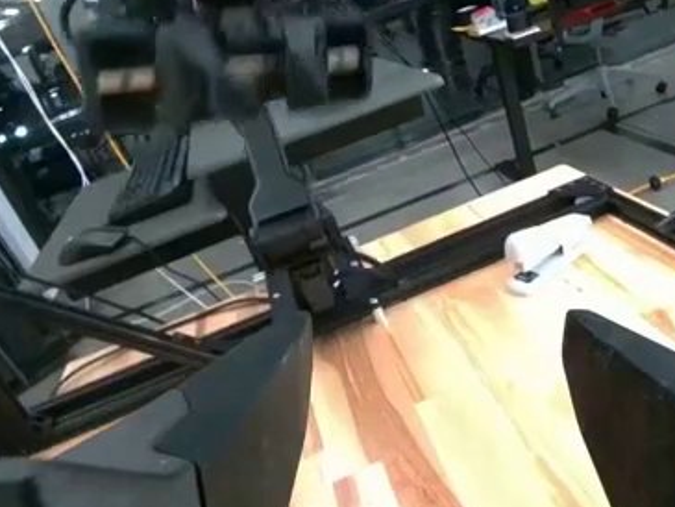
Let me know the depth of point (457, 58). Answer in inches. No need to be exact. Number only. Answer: 142
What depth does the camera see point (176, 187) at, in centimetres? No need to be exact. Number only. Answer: 112
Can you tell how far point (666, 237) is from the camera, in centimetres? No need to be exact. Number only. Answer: 61
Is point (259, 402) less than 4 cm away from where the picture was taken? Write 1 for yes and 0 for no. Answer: 0
